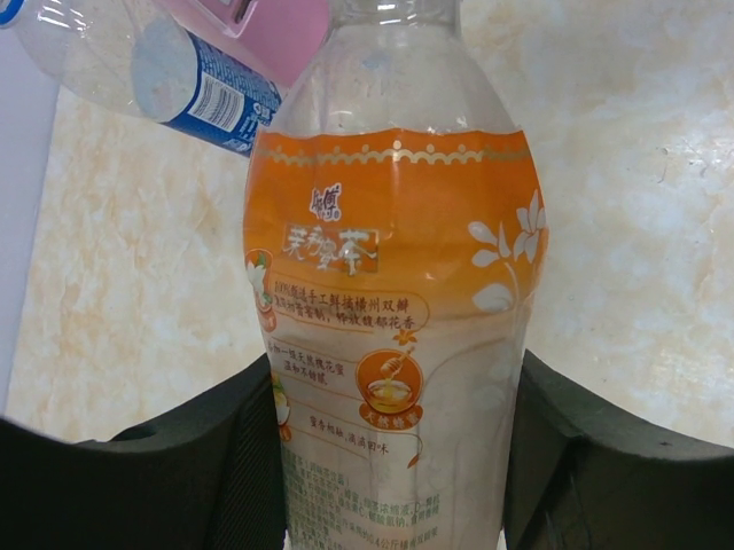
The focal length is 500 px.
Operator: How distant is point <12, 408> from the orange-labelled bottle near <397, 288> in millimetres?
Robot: 644
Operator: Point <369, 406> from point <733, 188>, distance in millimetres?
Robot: 283
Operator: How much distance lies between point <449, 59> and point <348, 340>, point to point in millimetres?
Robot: 51
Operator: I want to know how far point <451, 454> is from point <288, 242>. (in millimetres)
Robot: 49
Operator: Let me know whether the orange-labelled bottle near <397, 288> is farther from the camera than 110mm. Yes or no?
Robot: no
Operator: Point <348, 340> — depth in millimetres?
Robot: 84
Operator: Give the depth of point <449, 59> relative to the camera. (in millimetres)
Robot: 84
